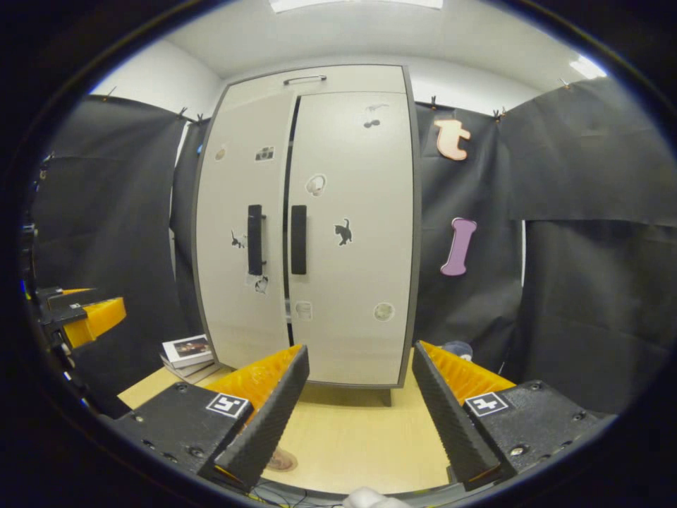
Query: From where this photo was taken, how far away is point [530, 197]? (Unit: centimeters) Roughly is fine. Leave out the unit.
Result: 66
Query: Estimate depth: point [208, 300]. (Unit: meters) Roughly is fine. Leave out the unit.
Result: 0.47
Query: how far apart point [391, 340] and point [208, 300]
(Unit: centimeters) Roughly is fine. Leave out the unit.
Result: 44
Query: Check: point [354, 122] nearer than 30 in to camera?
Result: yes
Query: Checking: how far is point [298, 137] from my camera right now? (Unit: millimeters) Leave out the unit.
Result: 398
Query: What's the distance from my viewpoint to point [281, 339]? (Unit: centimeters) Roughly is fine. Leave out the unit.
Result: 44
